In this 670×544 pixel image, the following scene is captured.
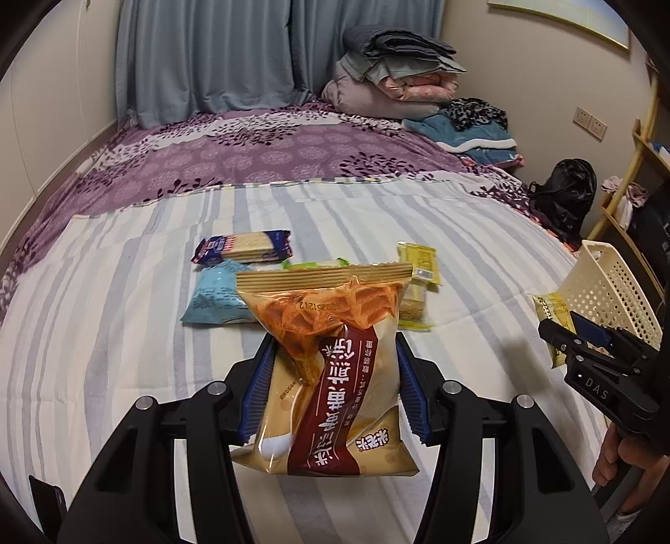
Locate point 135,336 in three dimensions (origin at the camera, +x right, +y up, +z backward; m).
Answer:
(-0.207, -0.065, -0.207)

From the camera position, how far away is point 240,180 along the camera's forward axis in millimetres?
582

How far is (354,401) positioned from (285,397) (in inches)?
1.05

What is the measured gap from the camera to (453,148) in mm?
959

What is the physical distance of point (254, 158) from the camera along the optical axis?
2.214 feet

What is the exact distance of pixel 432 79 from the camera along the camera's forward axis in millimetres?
975

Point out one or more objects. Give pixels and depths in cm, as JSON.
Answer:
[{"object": "striped bed sheet", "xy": [125, 334], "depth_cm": 20.5}]

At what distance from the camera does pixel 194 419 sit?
0.190ft

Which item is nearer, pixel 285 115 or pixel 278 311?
pixel 278 311

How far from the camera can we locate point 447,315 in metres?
0.264

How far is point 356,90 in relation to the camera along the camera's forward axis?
3.402 feet

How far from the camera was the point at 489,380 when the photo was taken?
0.209 meters

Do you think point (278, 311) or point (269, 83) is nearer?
point (278, 311)

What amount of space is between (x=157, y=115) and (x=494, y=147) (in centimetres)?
166.5

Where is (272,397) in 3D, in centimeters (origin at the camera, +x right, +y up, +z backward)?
(-2.3, -4.8, -9.1)

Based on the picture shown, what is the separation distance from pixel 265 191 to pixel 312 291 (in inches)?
19.64

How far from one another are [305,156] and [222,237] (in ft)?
1.681
